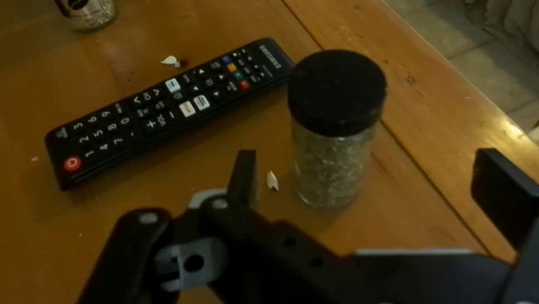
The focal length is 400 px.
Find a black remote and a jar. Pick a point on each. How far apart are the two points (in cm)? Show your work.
Black remote: at (170, 112), depth ≈ 25.3 cm
Jar: at (330, 157), depth ≈ 18.7 cm
Offset in the image plane ≈ 9.7 cm
Depth offset = 25.3 - 18.7 = 6.6 cm
Straight-line distance = √(offset in the image plane² + depth offset²) = √(9.7² + 6.6²) = 11.7 cm
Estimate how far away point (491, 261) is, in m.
0.093
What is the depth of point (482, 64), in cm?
153.8
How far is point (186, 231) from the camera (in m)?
0.111
